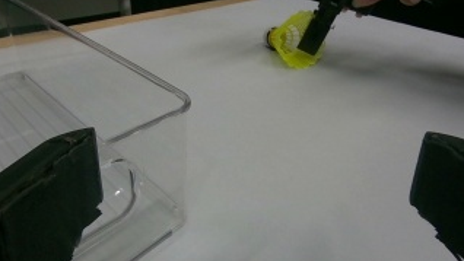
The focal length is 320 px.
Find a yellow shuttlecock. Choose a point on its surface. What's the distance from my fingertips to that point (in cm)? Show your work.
Where the fingertips would meet: at (253, 151), depth: about 11.4 cm
Yellow shuttlecock: at (285, 35), depth: about 37.6 cm
Forward = object depth - fingertip depth = 37.6 - 11.4 = 26.2 cm
Right of the fingertips: about 6.0 cm
Down from the fingertips: about -12.0 cm
Total distance = sqrt(forward^2 + right^2 + down^2) = sqrt(26.2^2 + 6.0^2 + (-12.0)^2) = 29.4 cm
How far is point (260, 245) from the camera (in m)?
0.173
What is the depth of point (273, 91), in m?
0.319
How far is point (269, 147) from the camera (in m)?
0.243
